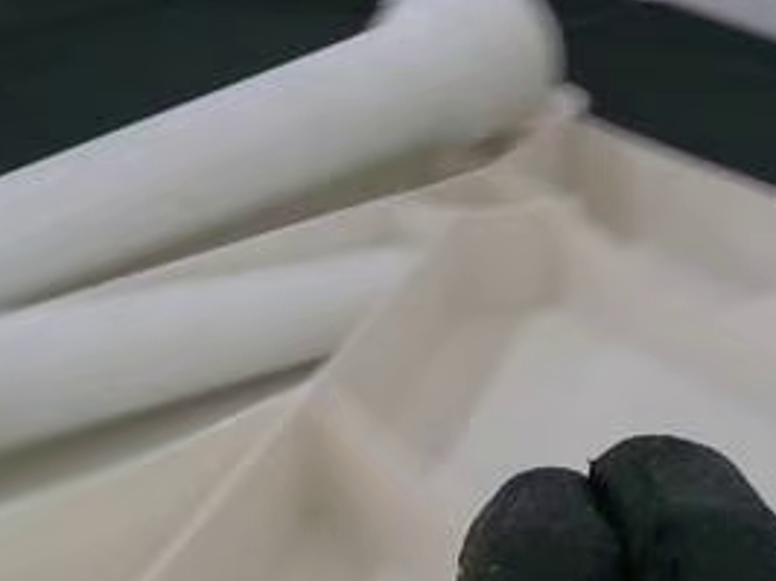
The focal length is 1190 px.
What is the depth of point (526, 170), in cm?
35.2
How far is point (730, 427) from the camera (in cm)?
28.9
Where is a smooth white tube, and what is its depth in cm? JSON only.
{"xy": [462, 56], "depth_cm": 33.5}
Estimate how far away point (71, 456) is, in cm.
24.8
